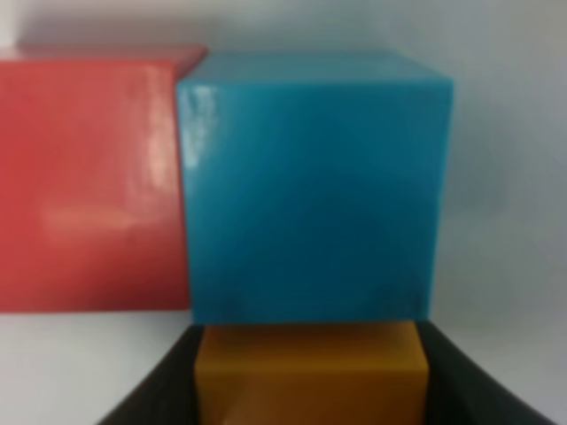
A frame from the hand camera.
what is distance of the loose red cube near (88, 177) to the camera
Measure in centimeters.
Around 8 cm
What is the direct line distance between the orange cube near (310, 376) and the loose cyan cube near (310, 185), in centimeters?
Around 4 cm
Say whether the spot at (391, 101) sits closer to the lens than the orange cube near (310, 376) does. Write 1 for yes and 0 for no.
1
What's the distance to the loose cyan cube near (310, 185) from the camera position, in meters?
Around 0.08 m
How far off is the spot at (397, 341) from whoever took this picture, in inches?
Around 4 in
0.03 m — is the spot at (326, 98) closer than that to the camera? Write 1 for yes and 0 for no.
0
